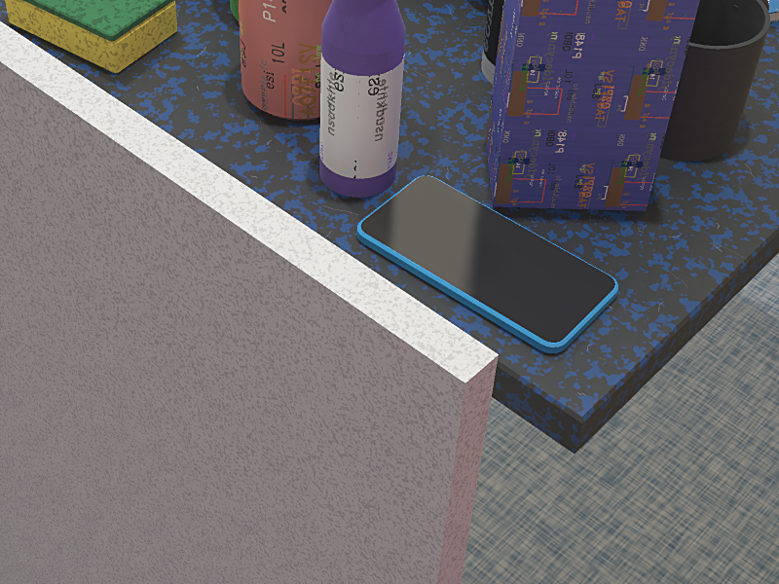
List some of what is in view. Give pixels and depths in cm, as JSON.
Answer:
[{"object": "phone", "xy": [489, 263], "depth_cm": 73.7}]

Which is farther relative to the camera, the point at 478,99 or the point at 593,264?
the point at 478,99

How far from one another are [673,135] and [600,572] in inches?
39.34

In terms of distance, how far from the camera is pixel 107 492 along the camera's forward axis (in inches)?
32.85

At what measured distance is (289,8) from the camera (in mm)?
764

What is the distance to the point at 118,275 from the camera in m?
0.650

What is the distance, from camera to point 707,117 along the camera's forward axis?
31.40 inches

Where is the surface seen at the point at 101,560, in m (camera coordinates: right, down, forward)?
(-0.203, 0.189, 0.919)

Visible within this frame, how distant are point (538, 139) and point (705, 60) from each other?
0.374ft

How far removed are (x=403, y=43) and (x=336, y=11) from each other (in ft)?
0.140

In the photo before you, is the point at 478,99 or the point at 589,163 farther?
the point at 478,99

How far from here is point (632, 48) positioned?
70.0cm

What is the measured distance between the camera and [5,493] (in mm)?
998

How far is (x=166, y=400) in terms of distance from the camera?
69.1 centimetres

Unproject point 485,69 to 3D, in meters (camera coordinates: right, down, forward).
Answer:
(0.064, -0.149, 0.870)

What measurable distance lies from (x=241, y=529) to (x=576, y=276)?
0.233m

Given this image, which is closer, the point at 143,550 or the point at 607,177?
the point at 607,177

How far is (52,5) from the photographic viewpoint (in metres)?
0.851
